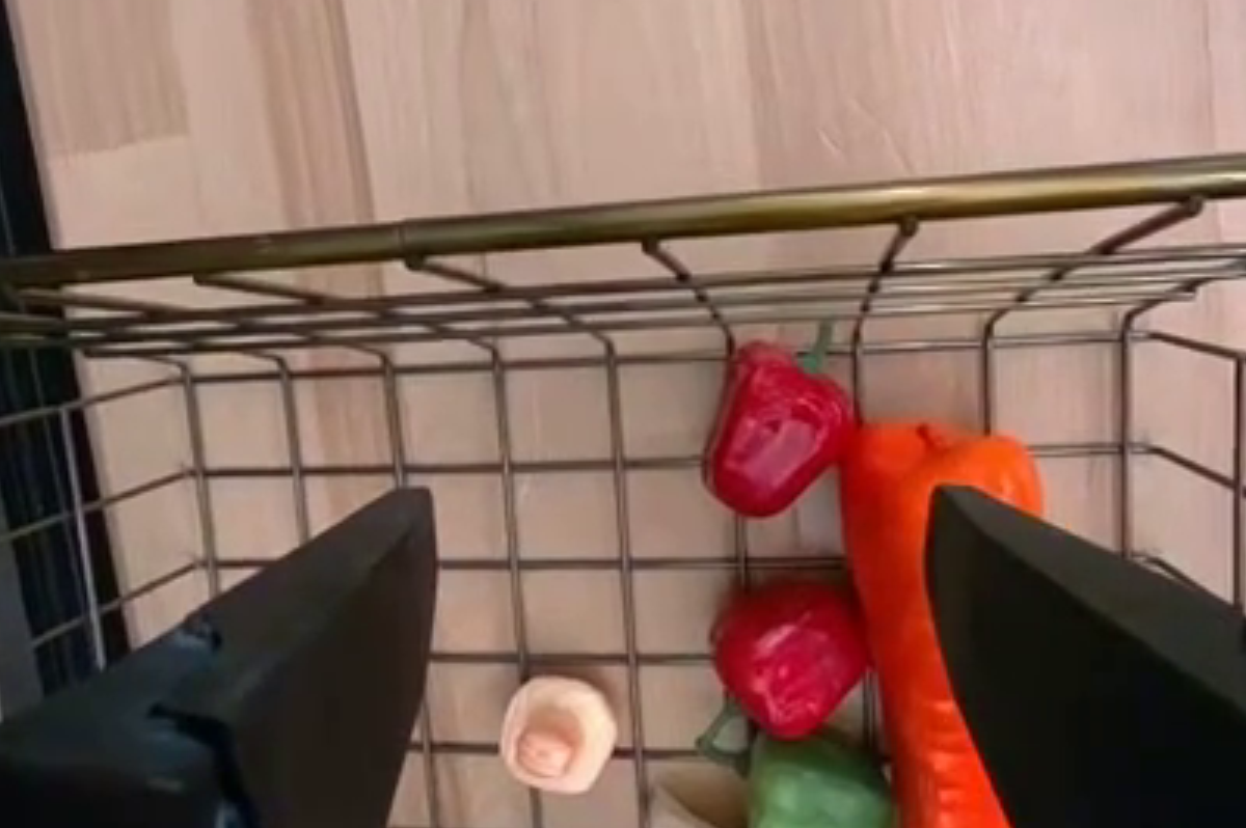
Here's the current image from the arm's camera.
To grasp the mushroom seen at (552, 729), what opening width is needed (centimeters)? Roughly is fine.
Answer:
I'd say 3 centimeters.
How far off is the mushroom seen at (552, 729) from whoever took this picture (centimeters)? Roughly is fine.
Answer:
About 25 centimeters.
